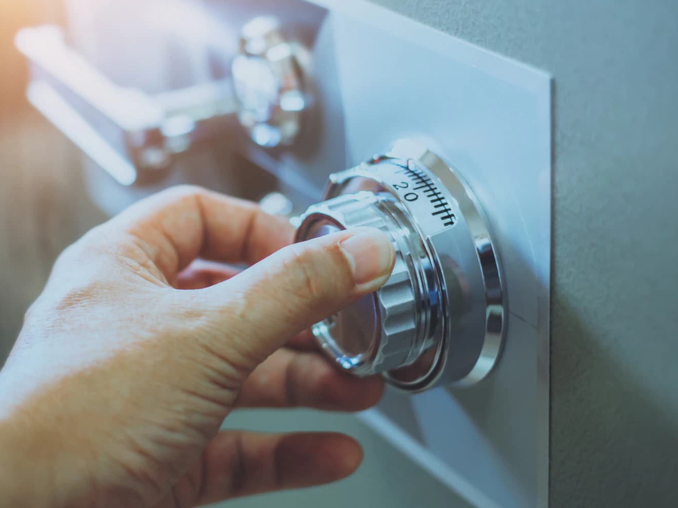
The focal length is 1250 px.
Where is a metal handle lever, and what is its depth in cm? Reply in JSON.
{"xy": [120, 110], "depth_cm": 47.2}
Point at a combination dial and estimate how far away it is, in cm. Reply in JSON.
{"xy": [423, 277], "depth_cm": 35.9}
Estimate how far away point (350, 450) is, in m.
0.437
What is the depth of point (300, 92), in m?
0.412
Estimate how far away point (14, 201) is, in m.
0.624
